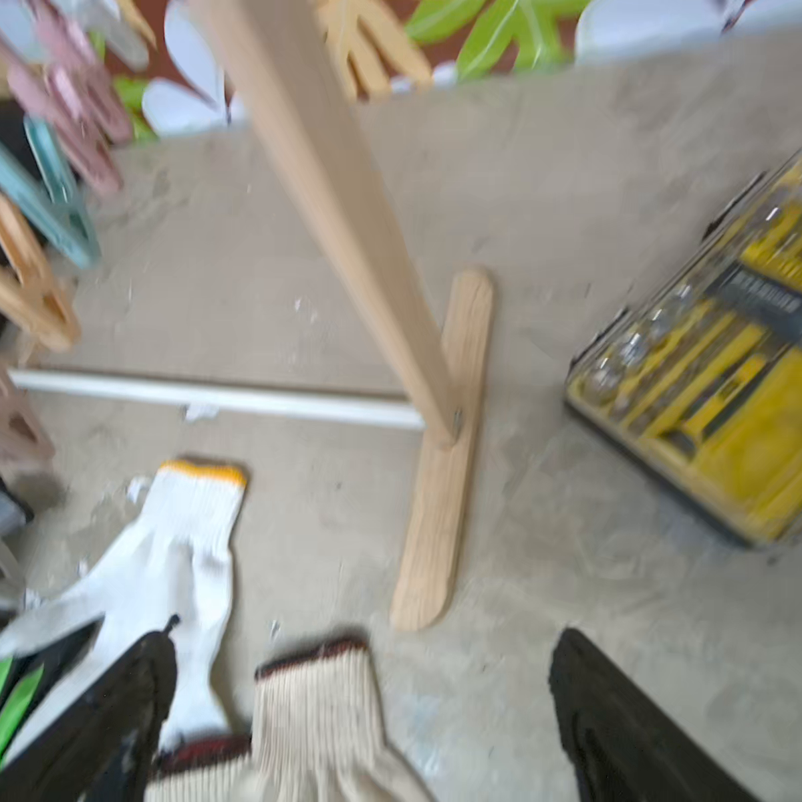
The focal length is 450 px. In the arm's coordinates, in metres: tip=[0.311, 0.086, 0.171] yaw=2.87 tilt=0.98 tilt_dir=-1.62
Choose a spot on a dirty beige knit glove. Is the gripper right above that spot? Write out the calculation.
Dirty beige knit glove: at (322, 756)
Going straight down, the gripper lands at: (457, 653)
Gap right in the image ≈ -0.069 m
Gap up in the image ≈ -0.044 m
Image right, in the arm's axes = (cos(yaw), sin(yaw)) = (cos(2.87), sin(2.87)) = (-0.963, 0.268)
Image up, in the arm's axes = (-sin(yaw), cos(yaw)) = (-0.268, -0.963)
Move = gap right × image right + gap up × image up = -0.069 × (-0.963, 0.268) + (-0.044) × (-0.268, -0.963) = (0.078, 0.024) m
Target = tip + move = (0.311, 0.086) + (0.078, 0.024) = (0.389, 0.110) m
Length of the move = √(0.078² + 0.024²) = 0.082 m
Lined up (within 0.02 m)? 0.082 ≥ 0.02, so no
